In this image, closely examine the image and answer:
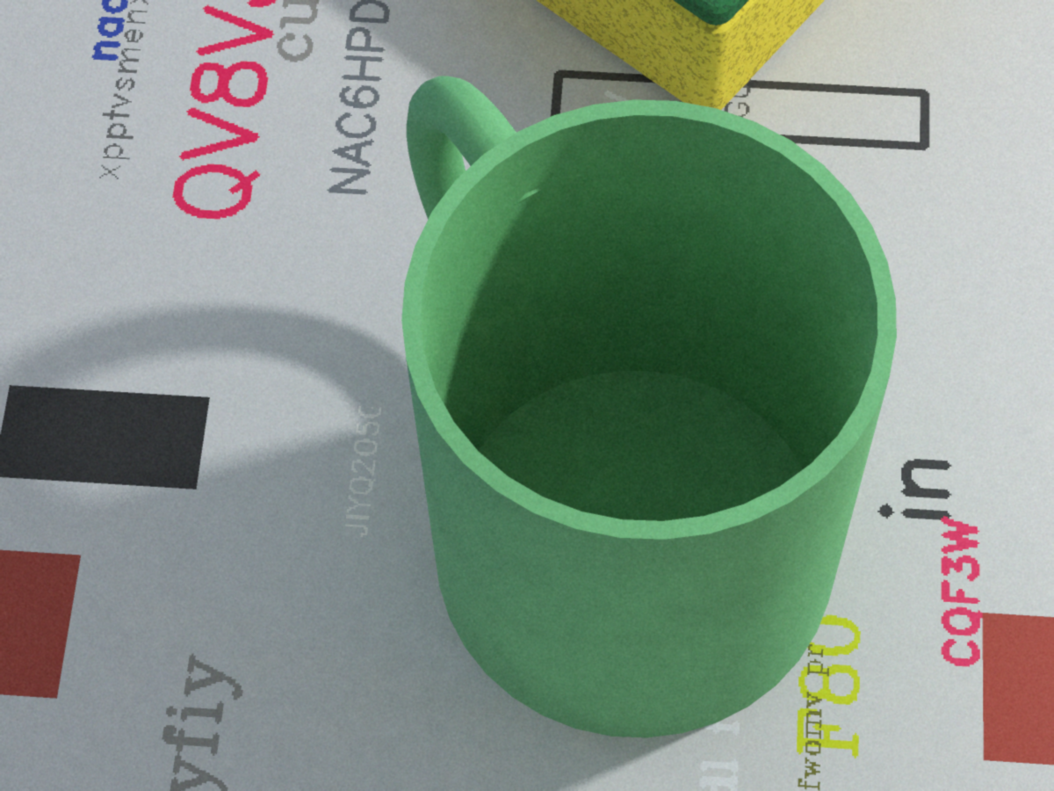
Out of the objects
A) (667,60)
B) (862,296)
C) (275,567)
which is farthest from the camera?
(667,60)

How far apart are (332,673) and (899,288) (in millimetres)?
142

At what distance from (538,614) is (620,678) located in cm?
2.6

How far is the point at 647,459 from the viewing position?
0.475 m

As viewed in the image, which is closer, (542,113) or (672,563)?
(672,563)

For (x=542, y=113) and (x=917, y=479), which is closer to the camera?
(x=917, y=479)

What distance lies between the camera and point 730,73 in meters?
0.502

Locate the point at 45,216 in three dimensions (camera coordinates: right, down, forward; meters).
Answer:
(-0.102, -0.038, 0.506)

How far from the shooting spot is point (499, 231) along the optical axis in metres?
0.412

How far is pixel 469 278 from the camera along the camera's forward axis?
414 mm

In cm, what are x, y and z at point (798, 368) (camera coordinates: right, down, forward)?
(5.1, -0.5, 44.6)

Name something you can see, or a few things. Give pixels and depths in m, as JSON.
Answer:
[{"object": "mug", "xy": [638, 393], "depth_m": 0.481}]

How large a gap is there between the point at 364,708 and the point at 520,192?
0.112 meters

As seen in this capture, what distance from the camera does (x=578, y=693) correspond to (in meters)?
0.435

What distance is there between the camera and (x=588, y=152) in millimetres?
404

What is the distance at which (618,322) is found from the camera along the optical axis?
464 millimetres

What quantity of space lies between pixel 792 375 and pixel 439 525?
7.8 cm

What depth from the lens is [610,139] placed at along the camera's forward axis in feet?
1.319
